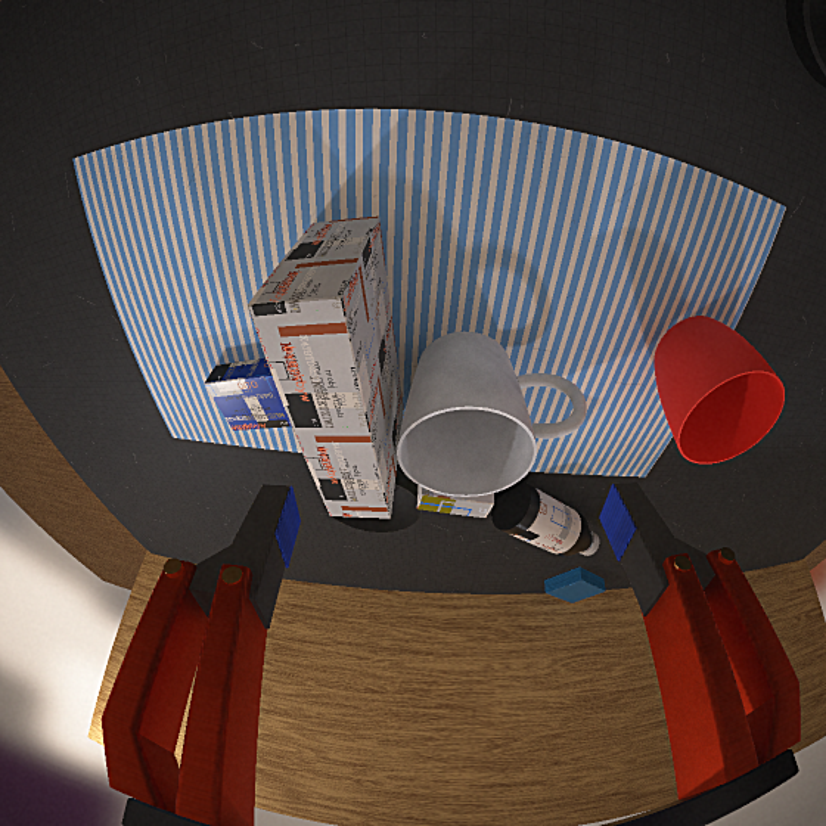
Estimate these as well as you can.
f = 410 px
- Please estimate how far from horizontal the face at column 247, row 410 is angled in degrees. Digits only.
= 0
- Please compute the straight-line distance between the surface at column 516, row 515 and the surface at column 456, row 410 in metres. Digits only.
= 0.13
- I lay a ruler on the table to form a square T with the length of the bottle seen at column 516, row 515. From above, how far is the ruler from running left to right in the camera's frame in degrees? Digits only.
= 58
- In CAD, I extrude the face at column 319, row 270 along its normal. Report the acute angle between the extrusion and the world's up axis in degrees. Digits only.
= 90
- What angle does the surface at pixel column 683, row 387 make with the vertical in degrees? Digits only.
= 2
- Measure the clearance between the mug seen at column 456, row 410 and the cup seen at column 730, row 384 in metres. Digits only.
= 0.06
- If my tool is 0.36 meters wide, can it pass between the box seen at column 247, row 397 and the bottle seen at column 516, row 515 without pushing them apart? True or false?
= false
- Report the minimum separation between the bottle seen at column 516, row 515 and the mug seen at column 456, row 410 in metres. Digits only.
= 0.11
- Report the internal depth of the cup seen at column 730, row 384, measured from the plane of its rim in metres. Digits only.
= 0.07
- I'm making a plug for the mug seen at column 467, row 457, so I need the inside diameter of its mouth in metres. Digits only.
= 0.09
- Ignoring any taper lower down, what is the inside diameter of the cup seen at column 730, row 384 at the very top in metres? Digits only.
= 0.09
